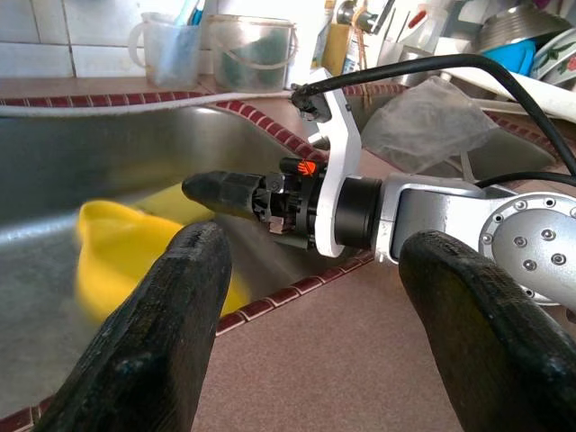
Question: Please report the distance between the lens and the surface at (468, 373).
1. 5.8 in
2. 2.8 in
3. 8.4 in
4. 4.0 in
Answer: 2

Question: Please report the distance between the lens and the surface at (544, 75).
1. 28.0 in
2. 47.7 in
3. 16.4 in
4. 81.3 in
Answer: 1

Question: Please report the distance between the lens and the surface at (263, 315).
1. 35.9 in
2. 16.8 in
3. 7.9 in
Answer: 3

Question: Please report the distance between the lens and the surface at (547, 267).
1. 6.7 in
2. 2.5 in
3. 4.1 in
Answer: 1

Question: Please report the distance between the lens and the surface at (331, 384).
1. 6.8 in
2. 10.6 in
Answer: 1

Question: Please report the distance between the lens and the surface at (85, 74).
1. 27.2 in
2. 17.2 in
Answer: 2

